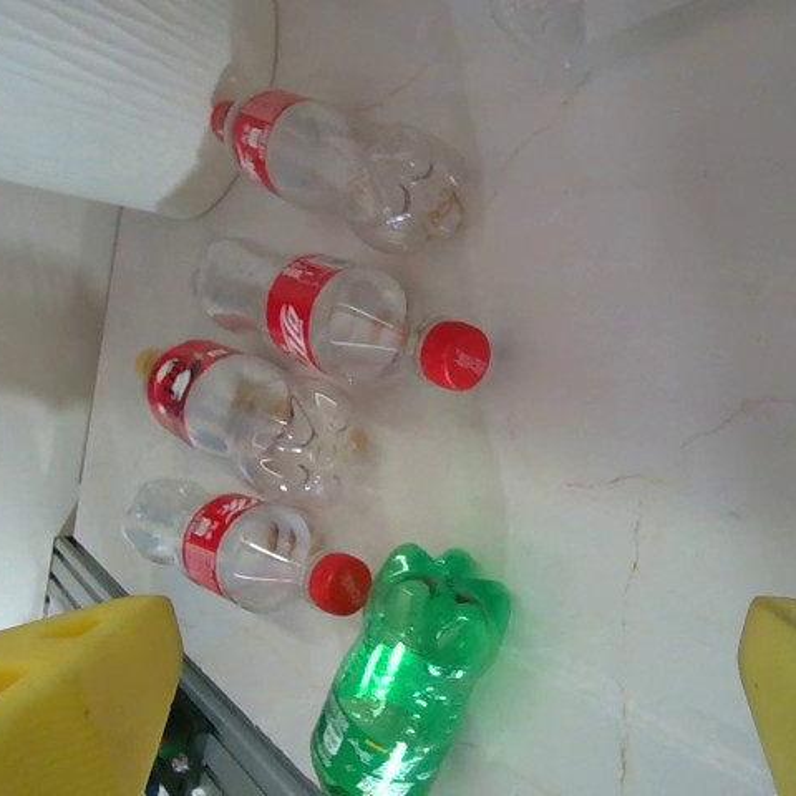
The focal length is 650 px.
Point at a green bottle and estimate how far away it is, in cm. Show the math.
Position in the image: (438, 621)
Edges: (348, 654), (467, 701)
Span in pixels = sqrt((467 - 348)^2 + (701 - 654)^2) = 128 px
Physical span: about 5.5 cm
Distance = focal length * physical span / span in pixels = 650 * 5.5 / 128 = 27.9 cm
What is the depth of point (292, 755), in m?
0.400
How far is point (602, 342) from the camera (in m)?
0.274
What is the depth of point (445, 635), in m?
0.267
